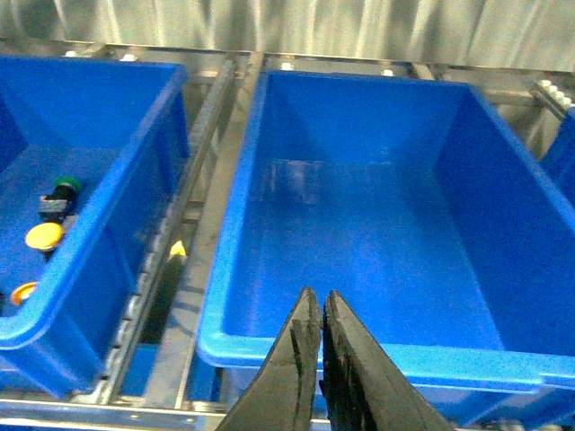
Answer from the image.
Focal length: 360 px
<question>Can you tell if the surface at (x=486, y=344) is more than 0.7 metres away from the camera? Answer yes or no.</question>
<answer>No</answer>
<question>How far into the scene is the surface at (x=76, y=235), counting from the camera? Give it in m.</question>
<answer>Roughly 0.322 metres</answer>
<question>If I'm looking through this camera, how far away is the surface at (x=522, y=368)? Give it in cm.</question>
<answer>Roughly 24.9 centimetres</answer>
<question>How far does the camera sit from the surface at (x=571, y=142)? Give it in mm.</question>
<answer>Roughly 542 millimetres</answer>
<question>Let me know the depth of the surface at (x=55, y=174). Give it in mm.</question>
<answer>Roughly 633 millimetres</answer>
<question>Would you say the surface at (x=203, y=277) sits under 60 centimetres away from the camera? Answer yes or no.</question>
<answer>Yes</answer>
